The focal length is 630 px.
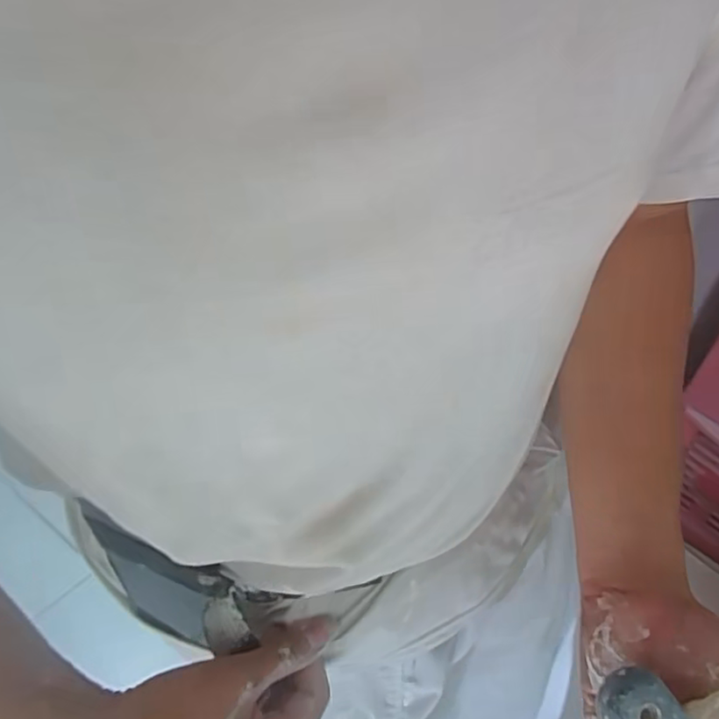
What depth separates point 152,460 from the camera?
0.753 feet

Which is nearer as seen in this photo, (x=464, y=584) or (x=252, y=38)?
(x=252, y=38)

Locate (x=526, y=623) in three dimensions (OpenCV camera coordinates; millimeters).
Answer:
(142, 227, 494)

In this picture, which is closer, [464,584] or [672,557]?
[672,557]

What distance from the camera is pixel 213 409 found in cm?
21.5

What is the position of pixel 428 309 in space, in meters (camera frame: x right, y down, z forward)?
(0.024, -0.015, 0.214)

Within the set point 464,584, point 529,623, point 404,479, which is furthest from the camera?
point 529,623

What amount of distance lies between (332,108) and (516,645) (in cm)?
47.6

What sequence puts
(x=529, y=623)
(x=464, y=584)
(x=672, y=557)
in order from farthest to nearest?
(x=529, y=623) → (x=464, y=584) → (x=672, y=557)

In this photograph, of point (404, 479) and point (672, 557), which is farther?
point (672, 557)

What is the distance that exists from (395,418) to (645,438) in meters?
0.169

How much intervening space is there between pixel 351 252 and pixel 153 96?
0.194 feet

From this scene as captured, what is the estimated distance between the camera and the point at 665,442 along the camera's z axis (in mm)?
333

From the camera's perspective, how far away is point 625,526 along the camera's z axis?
32.7 cm

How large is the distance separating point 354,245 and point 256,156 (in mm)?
35

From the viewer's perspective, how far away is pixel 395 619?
368mm

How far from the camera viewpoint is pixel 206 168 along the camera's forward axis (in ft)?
0.545

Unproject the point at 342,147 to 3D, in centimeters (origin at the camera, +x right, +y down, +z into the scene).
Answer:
(-0.3, -5.1, 17.2)

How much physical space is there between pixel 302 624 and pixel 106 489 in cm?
16.1

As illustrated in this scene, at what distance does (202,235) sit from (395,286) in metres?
0.058

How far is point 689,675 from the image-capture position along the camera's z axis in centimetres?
28.7

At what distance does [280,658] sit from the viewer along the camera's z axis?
1.091 ft

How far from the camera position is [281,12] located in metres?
0.153
